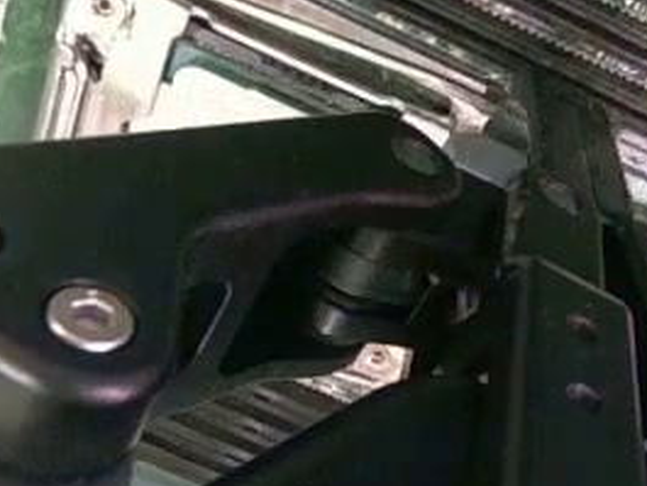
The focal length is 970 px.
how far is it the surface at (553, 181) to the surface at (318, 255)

~3.6 centimetres.

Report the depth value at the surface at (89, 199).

~8.5 centimetres.

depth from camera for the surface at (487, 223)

~11.7 centimetres.

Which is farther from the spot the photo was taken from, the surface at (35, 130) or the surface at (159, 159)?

The surface at (35, 130).

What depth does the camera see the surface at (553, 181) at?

~12.4 centimetres.

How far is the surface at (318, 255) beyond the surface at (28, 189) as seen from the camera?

~2.4 centimetres.

